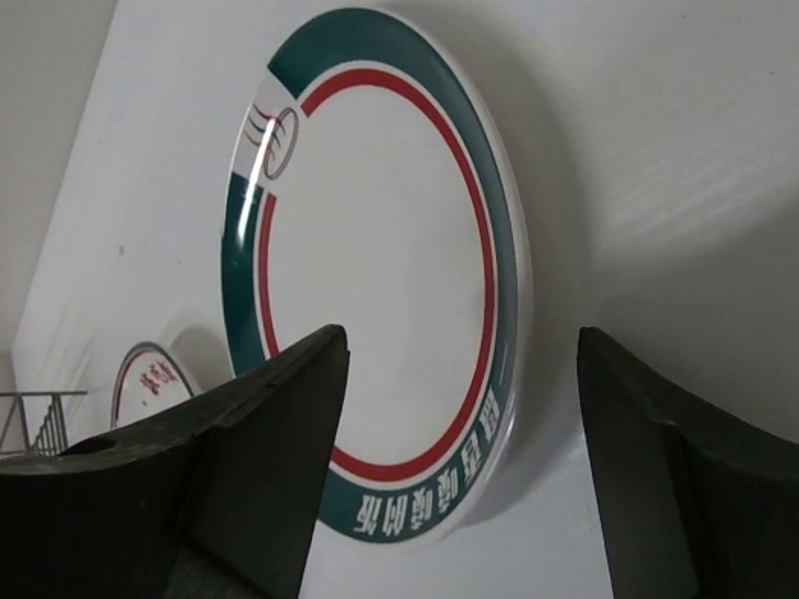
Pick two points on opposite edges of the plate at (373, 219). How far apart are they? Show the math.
True span ~ 16.6 cm
Edges: (375, 11), (375, 545)
Span in pixels = 545 - 11 = 534 px
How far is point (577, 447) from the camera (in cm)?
15.5
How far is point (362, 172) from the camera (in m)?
0.213
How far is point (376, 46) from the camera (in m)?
0.185
